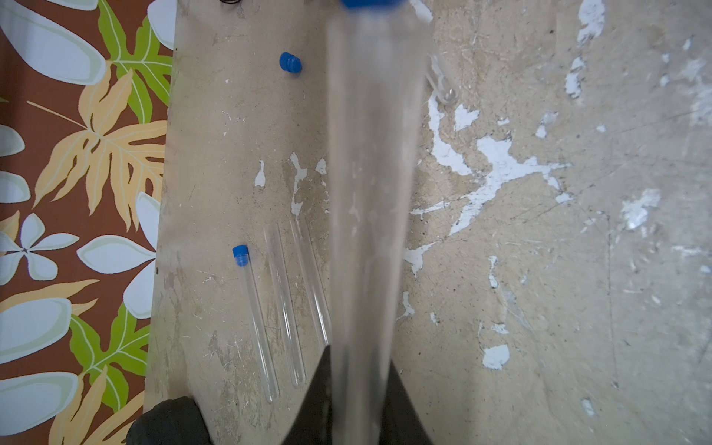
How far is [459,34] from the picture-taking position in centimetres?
17.1

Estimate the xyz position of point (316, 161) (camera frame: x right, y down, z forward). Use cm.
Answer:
(-3.7, -5.3, 24.4)

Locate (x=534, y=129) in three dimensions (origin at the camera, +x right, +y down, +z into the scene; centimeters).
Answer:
(10.4, -4.9, 14.4)

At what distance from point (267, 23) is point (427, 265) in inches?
12.84

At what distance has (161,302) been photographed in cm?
45.0

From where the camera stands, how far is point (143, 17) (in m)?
0.47

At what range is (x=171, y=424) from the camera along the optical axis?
1.029 ft

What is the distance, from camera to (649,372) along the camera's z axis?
0.374ft

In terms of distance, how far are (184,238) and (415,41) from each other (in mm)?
424

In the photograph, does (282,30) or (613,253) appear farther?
(282,30)

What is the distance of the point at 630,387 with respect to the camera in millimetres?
117

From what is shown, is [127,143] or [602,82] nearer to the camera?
[602,82]

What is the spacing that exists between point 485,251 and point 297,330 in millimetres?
185

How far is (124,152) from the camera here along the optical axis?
45.3cm

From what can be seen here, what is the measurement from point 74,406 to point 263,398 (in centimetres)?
41.4

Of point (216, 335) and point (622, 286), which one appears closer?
point (622, 286)

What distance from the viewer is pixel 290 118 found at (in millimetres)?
270

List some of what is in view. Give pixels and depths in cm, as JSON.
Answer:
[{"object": "table", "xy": [539, 308], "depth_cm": 13.8}]
